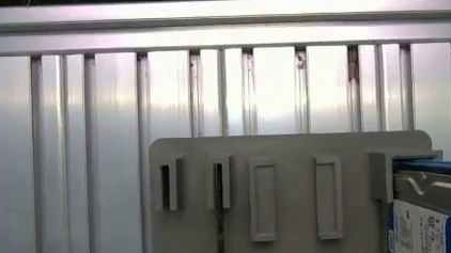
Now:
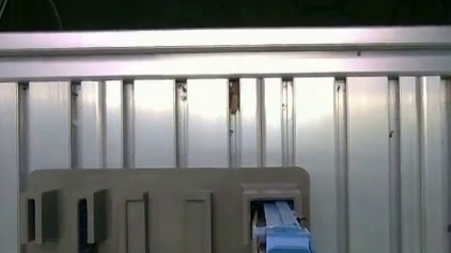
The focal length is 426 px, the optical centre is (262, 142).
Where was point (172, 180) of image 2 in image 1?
[299, 146]
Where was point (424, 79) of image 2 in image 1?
out of view
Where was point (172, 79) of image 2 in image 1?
[292, 47]
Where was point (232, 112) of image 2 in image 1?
[350, 79]
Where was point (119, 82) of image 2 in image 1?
[238, 51]
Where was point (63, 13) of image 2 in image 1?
hidden
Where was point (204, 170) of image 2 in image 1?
[329, 135]
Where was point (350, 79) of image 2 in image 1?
out of view
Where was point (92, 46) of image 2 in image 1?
[211, 15]
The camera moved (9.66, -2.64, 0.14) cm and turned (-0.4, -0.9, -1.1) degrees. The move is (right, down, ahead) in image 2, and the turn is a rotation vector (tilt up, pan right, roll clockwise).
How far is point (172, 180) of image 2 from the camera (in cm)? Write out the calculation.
Match in image 1: (299, 146)
Lens distortion: small
With the camera's turn undone = (299, 146) rotated by (0.4, 0.9, 1.1) degrees = (306, 144)
Disparity in x = 306 − 172 = 134 px
Pixels from centre = 306 − 262 = 44 px
Depth = (focal length × move right − pixels from centre × move ahead) ÷ disparity = (426 × 9.66 − 44 × 0.14) ÷ 134 = (4115.16 − 6.16) ÷ 134 = 4109 ÷ 134 = 30.7 cm
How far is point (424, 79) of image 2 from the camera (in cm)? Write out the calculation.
Match in image 1: out of view, so can't triangulate
Estimated depth ≈ 31.8 cm
